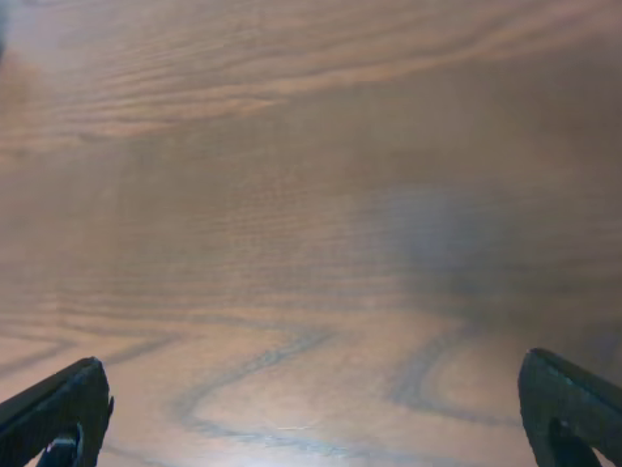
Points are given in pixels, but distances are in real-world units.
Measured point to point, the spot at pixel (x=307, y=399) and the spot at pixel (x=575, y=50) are 0.28 m apart.
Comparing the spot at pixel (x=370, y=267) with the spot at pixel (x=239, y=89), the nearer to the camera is the spot at pixel (x=370, y=267).
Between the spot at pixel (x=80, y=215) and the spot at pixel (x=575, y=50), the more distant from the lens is the spot at pixel (x=80, y=215).
